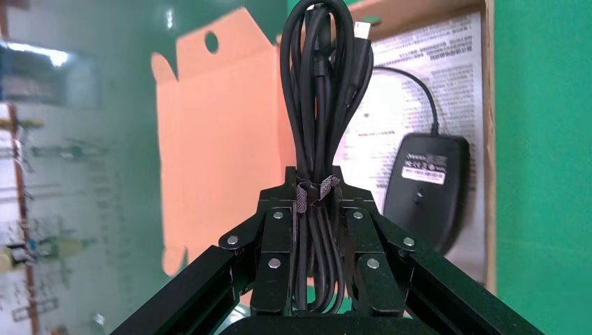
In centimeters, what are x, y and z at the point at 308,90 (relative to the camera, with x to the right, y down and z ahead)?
(0.5, -3.7, 13.7)

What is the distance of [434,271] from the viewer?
3.75 inches

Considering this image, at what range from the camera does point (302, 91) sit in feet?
0.452

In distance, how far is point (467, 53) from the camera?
218 millimetres

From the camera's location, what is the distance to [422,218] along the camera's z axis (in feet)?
0.753

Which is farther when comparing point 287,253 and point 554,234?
point 554,234

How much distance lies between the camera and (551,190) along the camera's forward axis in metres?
0.197

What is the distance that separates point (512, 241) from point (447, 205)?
53mm

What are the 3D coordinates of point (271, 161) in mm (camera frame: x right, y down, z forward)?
(-25, -10, 302)

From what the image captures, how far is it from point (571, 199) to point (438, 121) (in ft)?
0.316

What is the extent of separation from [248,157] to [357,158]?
11.6cm

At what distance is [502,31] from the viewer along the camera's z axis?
0.672 ft

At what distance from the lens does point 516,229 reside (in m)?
0.211

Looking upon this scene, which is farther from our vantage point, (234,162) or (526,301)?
(234,162)

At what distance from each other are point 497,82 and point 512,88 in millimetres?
11

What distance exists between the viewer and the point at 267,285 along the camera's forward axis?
8.7 centimetres

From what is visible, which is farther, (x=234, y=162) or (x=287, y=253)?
(x=234, y=162)

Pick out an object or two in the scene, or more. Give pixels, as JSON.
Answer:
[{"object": "bundled data cable", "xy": [319, 105]}]
